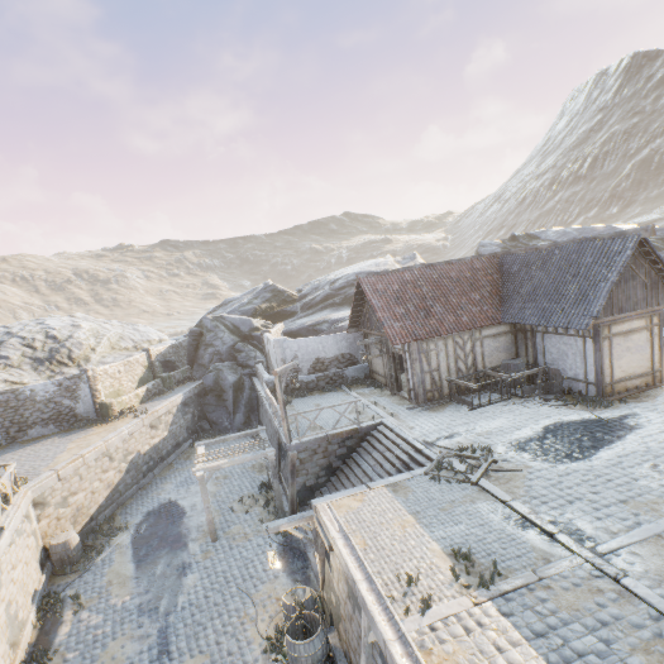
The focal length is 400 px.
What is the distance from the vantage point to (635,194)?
81081mm

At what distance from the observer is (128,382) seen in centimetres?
2642

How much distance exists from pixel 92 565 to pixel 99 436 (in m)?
6.94

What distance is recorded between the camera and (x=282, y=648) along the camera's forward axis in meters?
10.2

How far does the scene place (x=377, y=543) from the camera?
9272 mm

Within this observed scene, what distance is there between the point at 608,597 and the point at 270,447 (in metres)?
11.9

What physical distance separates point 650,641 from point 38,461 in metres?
21.9

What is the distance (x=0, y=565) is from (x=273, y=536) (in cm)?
855

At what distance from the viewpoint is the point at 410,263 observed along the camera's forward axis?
3863 centimetres

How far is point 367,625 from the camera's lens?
7.88 meters

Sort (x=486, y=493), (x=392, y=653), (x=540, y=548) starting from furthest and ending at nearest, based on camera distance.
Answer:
(x=486, y=493)
(x=540, y=548)
(x=392, y=653)

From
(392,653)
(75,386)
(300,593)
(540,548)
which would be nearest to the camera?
(392,653)

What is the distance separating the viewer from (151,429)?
22848 mm

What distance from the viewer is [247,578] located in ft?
43.6

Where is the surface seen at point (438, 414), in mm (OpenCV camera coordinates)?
(4313, 3390, 16582)

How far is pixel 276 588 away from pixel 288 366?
761 cm

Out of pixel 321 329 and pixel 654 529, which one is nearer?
pixel 654 529

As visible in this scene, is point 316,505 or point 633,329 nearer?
point 316,505

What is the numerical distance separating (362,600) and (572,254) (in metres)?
15.3

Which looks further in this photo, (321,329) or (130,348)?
(130,348)

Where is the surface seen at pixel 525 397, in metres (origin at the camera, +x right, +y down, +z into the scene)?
(7.92, 2.74, 16.82)

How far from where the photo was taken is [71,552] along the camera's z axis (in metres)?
15.2

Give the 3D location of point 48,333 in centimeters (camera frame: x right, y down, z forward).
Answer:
(-2229, 15, 3106)
